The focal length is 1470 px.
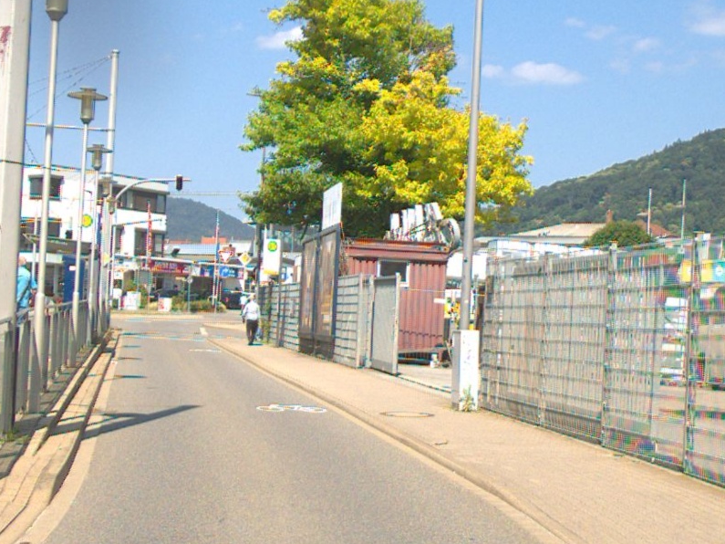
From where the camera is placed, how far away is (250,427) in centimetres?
1756

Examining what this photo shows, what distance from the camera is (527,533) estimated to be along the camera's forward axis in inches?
392

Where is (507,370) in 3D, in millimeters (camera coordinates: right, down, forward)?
(2037, 1314, 20642)

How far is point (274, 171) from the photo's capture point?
53046 mm

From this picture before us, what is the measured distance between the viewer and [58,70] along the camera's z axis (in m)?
15.4

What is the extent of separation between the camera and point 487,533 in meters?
10.0

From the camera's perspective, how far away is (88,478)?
12091 mm

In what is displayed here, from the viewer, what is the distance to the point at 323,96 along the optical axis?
56216 millimetres

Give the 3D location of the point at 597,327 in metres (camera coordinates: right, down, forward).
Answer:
(2.62, 0.59, 16.39)

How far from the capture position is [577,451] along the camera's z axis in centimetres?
1514

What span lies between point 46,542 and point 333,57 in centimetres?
4584

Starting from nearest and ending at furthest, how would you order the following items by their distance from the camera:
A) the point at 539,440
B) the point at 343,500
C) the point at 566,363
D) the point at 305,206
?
the point at 343,500 < the point at 539,440 < the point at 566,363 < the point at 305,206

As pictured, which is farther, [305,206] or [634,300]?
[305,206]

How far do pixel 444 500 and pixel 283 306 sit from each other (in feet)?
127

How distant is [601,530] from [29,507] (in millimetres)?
3983

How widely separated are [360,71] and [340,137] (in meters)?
4.10

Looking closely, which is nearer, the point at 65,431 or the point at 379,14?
the point at 65,431

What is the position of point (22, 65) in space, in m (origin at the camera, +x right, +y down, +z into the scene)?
(-3.04, -1.75, 13.17)

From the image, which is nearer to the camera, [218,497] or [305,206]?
[218,497]

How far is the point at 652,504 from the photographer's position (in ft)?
37.1

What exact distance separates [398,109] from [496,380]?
3142 centimetres

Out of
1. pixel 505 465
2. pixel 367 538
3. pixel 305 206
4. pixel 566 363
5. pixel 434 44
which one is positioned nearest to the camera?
pixel 367 538

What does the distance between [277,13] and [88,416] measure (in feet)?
125
